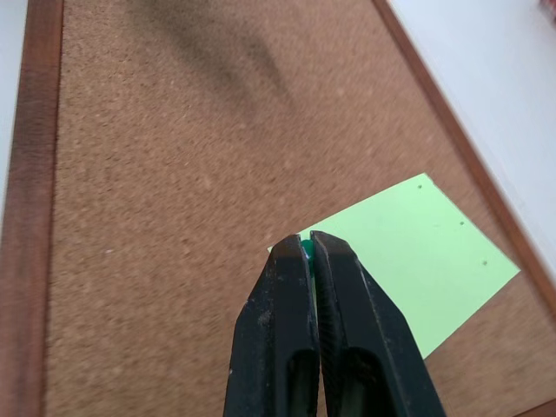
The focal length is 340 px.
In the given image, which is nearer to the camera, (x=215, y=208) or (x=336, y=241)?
(x=336, y=241)

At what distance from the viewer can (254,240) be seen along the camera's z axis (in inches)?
6.74

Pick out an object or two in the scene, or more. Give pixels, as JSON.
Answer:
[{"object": "small dark-green pushpin", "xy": [307, 250]}]

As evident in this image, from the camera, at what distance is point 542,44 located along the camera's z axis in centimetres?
42.5

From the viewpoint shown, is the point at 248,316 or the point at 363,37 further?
the point at 363,37

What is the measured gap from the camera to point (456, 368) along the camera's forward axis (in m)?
0.171

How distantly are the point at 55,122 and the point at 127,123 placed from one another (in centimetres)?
3.4

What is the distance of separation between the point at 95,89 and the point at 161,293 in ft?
0.399

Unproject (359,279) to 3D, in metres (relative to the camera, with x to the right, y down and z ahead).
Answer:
(0.019, 0.015, 0.076)

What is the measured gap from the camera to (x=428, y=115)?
268mm

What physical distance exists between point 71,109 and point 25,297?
98 millimetres

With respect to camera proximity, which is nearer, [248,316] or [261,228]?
[248,316]

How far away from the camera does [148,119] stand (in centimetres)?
18.7

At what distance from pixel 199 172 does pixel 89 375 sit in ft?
0.337

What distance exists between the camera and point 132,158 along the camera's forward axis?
17.3 cm

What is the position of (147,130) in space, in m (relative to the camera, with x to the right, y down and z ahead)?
(-0.068, -0.043, 0.183)

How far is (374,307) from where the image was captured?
0.226ft

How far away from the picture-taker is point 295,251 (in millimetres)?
87
